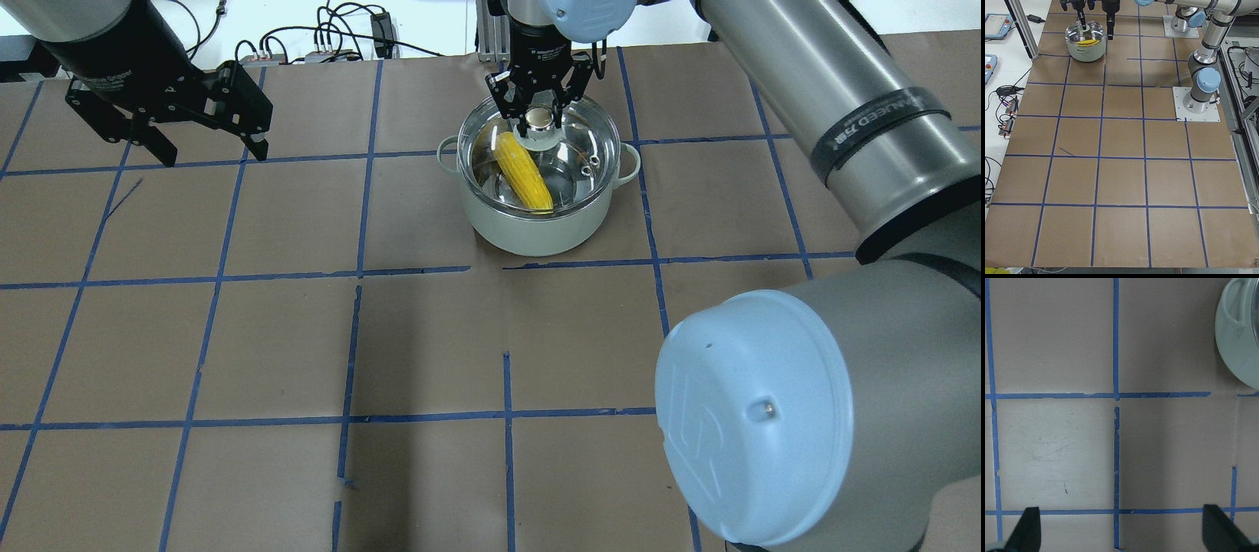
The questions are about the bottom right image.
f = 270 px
20 inches forward along the gripper axis — would that still leave it short of the pot at column 1240, row 347? Format: JSON
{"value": false}
Side of the pot at column 1240, row 347 with respect to the end effector: left or right? Format: JSON
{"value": "right"}
Quick one: in the hand's frame, is the pot at column 1240, row 347 up or down from the tool line, and how far (inches)? Format: JSON Use signs: + is up.
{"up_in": 5.5}
